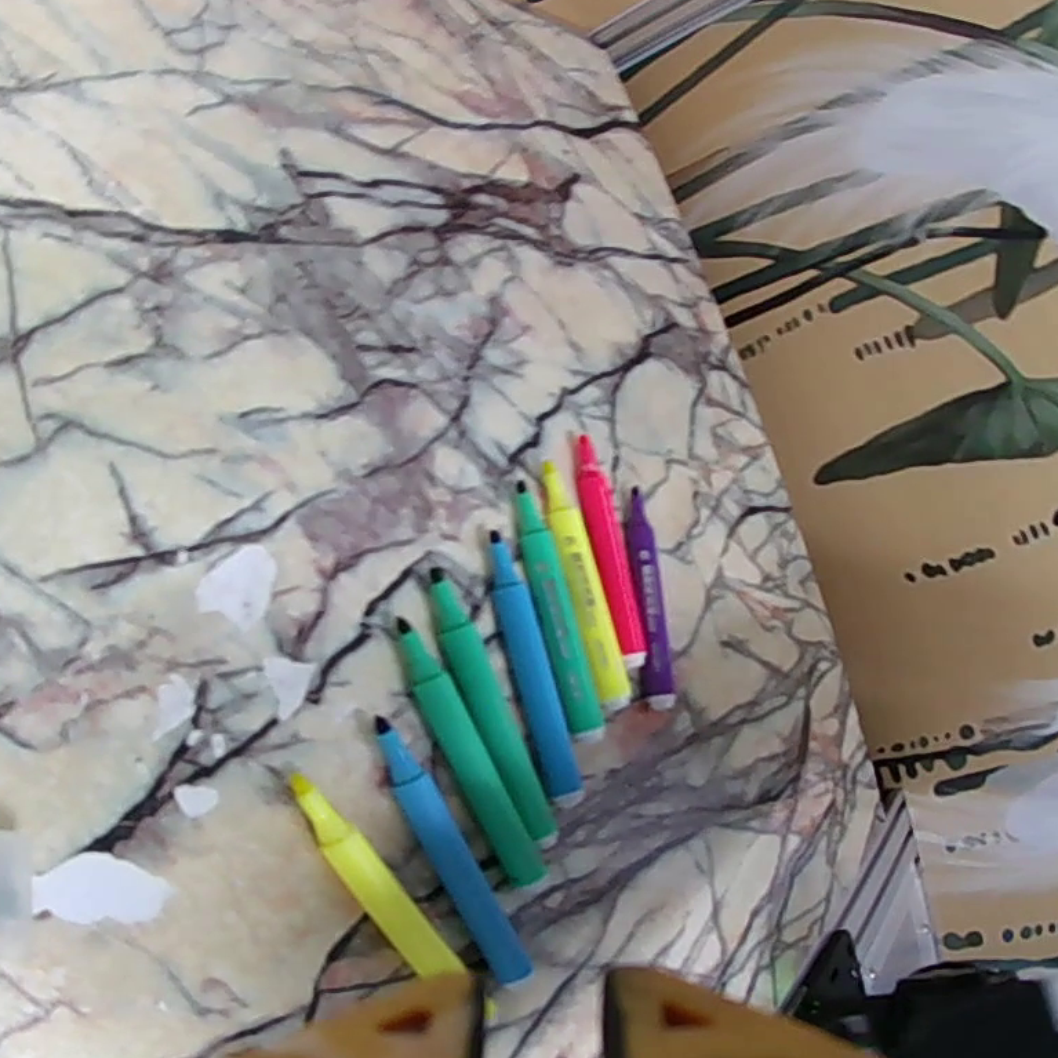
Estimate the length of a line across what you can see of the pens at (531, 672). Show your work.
Real size ≈ 11.6 cm
Edge pixels: (492, 536), (567, 796)
Apparent size = √((567 − 492)² + (796 − 536)²) = 271 px
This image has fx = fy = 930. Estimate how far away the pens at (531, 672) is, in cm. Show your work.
Depth = focal length × real size / apparent size = 930 × 11.6 / 271 = 39.8 cm
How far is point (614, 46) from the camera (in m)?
0.745
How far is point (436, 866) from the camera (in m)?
0.321
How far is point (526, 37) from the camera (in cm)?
60.0
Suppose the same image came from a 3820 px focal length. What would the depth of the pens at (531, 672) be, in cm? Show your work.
Depth = focal length × real size / apparent size = 3820 × 11.6 / 271 = 163.5 cm
